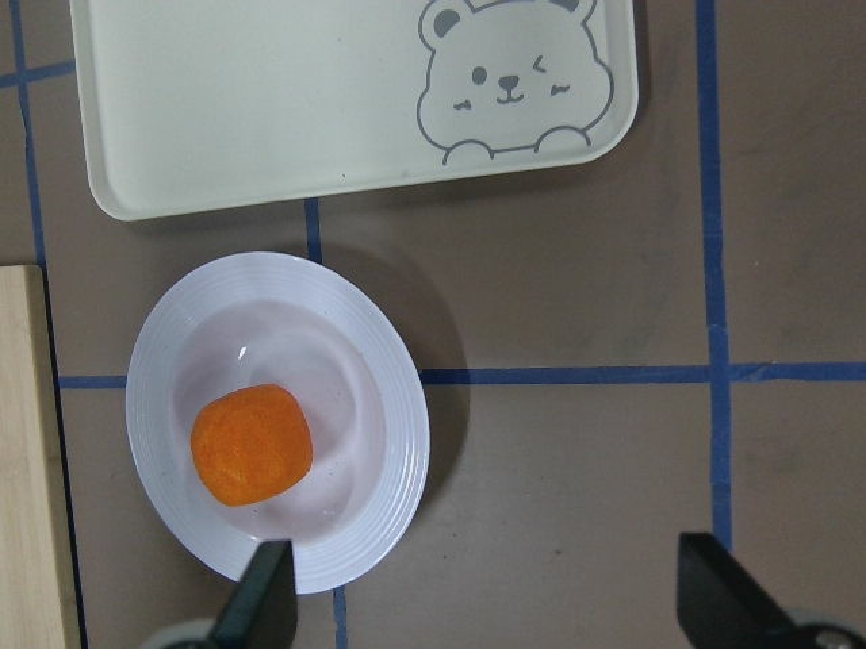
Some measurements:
tool-frame move to the white round plate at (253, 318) - Left by 134 mm, up by 39 mm, forward by 260 mm.
